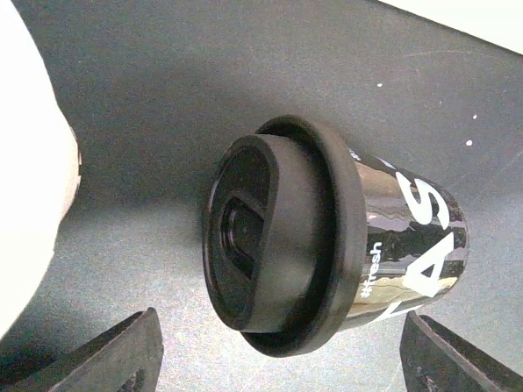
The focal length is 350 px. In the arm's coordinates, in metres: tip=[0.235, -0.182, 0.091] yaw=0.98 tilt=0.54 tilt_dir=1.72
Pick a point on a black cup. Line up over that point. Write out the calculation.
Black cup: at (326, 240)
Spot straight below the gripper: (282, 331)
Error right in the picture ≈ 0.011 m
Error up in the picture ≈ 0.027 m
Picture right, in the arm's axes = (cos(yaw), sin(yaw)) = (cos(0.98), sin(0.98)) = (0.557, 0.830)
Picture up, in the arm's axes = (-sin(yaw), cos(yaw)) = (-0.830, 0.557)
Move = error right · picture right + error up · picture up = 0.011 · (0.557, 0.830) + 0.027 · (-0.830, 0.557) = (-0.016, 0.024) m
Target = tip + move = (0.235, -0.182) + (-0.016, 0.024) = (0.219, -0.158) m
Distance to move = √((-0.016)² + 0.024²) = 0.029 m
Lined up before moving (within 0.02 m)? 0.029 ≥ 0.02, so no
